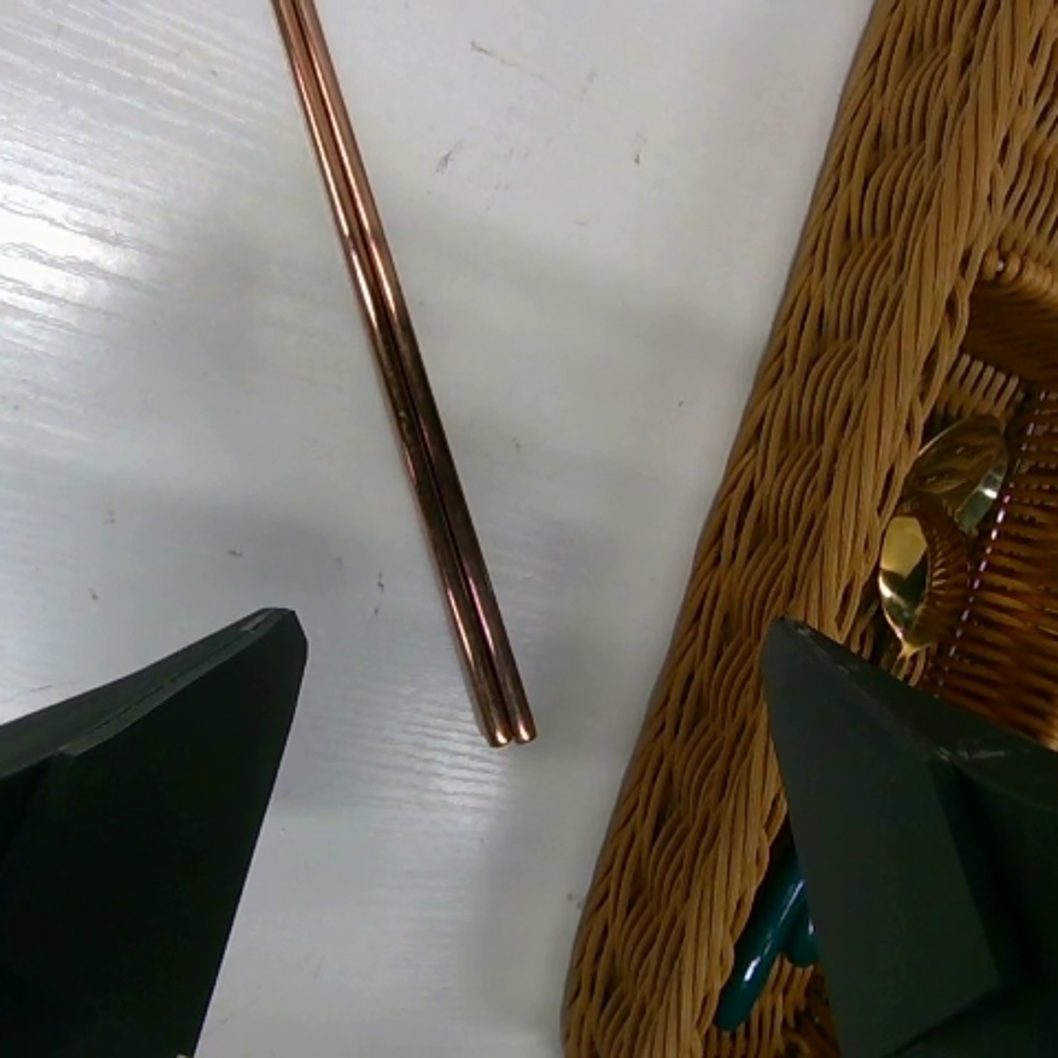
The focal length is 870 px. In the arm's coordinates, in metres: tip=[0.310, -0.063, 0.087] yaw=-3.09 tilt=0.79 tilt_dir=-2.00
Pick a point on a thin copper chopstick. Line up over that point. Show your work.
Thin copper chopstick: pixel (483, 644)
Spot straight below the gripper: (408, 547)
Gap right in the image ≈ 0.020 m
Gap up in the image ≈ -0.028 m
Image right, in the arm's axes = (cos(yaw), sin(yaw)) = (cos(-3.09), sin(-3.09)) = (-0.999, -0.052)
Image up, in the arm's axes = (-sin(yaw), cos(yaw)) = (0.052, -0.999)
Move = gap right × image right + gap up × image up = 0.020 × (-0.999, -0.052) + (-0.028) × (0.052, -0.999) = (-0.021, 0.027) m
New position = tip + move = (0.310, -0.063) + (-0.021, 0.027) = (0.289, -0.036) m
Length of the move = √((-0.021)² + 0.027²) = 0.034 m
Lined up to begin with (within 0.02 m)? 0.034 ≥ 0.02, so no
